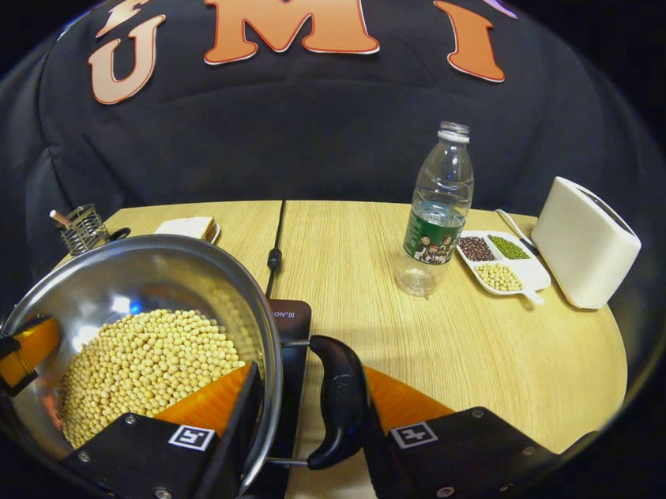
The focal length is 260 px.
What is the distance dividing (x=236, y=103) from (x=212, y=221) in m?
0.295

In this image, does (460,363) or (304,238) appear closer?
(460,363)

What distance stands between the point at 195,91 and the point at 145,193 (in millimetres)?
336

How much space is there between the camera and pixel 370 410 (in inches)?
3.14

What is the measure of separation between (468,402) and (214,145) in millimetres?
641

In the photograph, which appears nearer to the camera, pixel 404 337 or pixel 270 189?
pixel 404 337

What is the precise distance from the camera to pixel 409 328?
250mm

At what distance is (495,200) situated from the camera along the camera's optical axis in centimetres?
56.5

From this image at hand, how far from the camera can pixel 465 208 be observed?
21.8 centimetres

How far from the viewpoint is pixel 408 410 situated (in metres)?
0.076

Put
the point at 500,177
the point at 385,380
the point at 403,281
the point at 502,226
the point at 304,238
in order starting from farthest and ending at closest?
the point at 500,177, the point at 502,226, the point at 304,238, the point at 403,281, the point at 385,380

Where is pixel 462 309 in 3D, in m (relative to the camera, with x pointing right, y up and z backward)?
(0.158, -0.080, -0.268)

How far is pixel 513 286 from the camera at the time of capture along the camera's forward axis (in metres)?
0.275

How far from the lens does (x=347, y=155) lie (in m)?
0.501

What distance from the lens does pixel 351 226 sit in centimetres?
42.0

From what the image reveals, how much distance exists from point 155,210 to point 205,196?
13.5cm

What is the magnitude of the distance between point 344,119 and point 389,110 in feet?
0.315

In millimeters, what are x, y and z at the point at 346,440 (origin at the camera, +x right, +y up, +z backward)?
(9, -82, -70)

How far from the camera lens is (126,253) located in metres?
0.165

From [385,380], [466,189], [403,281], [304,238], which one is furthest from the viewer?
[304,238]

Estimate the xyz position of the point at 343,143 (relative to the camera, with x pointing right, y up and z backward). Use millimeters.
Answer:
(27, 248, -480)

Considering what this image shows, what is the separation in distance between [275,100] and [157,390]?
1.746 feet

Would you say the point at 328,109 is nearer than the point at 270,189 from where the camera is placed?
Yes
